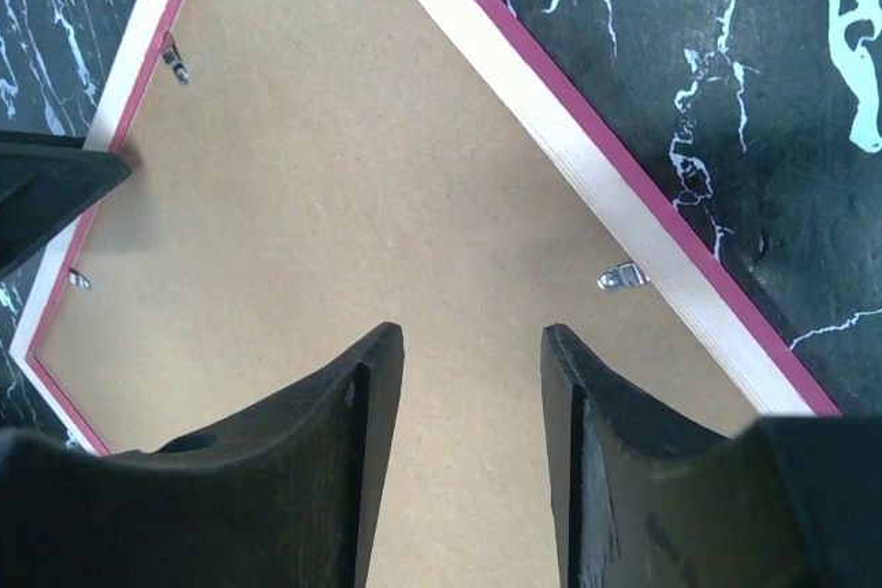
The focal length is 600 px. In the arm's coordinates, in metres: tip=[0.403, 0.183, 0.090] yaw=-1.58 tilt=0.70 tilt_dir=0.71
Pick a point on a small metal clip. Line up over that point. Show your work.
Small metal clip: at (624, 276)
Spot straight below the gripper: (562, 260)
Gap right in the image ≈ 0.021 m
Gap up in the image ≈ -0.003 m
Image right, in the arm's axes = (cos(yaw), sin(yaw)) = (cos(-1.58), sin(-1.58)) = (-0.009, -1.000)
Image up, in the arm's axes = (-sin(yaw), cos(yaw)) = (1.000, -0.009)
Move = gap right · image right + gap up · image up = 0.021 · (-0.009, -1.000) + (-0.003) · (1.000, -0.009) = (-0.003, -0.021) m
New position = tip + move = (0.403, 0.183) + (-0.003, -0.021) = (0.400, 0.162) m
Length of the move = √((-0.003)² + (-0.021)²) = 0.021 m
Lined up to begin with (within 0.02 m)? 0.021 ≥ 0.02, so no
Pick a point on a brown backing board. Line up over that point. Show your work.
Brown backing board: at (346, 198)
Spot straight below the gripper: (562, 260)
Gap right in the image ≈ -0.092 m
Gap up in the image ≈ 0.010 m
Image right, in the arm's axes = (cos(yaw), sin(yaw)) = (cos(-1.58), sin(-1.58)) = (-0.009, -1.000)
Image up, in the arm's axes = (-sin(yaw), cos(yaw)) = (1.000, -0.009)
Move = gap right · image right + gap up · image up = -0.092 · (-0.009, -1.000) + 0.010 · (1.000, -0.009) = (0.011, 0.092) m
New position = tip + move = (0.403, 0.183) + (0.011, 0.092) = (0.414, 0.275) m
Length of the move = √(0.011² + 0.092²) = 0.093 m
Lined up to begin with (within 0.02 m)? 0.093 ≥ 0.02, so no
